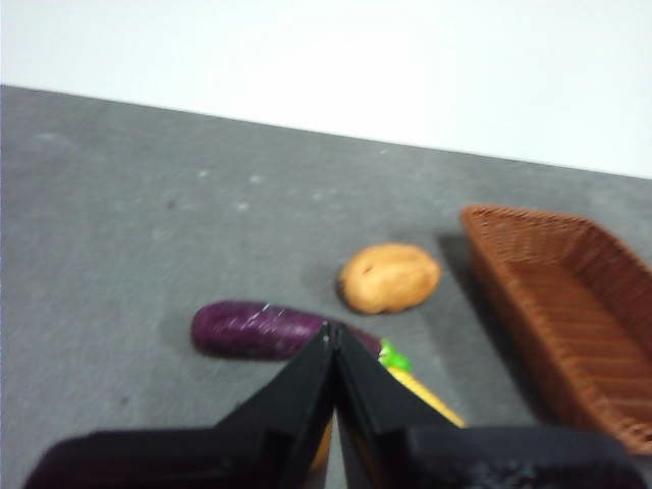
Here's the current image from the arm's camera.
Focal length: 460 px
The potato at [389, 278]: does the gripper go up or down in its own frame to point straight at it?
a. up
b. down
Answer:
b. down
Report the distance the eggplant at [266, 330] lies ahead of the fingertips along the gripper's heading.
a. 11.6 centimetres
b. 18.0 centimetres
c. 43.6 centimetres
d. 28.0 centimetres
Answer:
b. 18.0 centimetres
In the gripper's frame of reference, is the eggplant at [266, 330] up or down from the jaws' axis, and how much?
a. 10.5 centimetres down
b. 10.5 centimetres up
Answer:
a. 10.5 centimetres down
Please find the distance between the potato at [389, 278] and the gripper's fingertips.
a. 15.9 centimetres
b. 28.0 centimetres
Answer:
b. 28.0 centimetres
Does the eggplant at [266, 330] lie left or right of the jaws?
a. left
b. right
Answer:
a. left
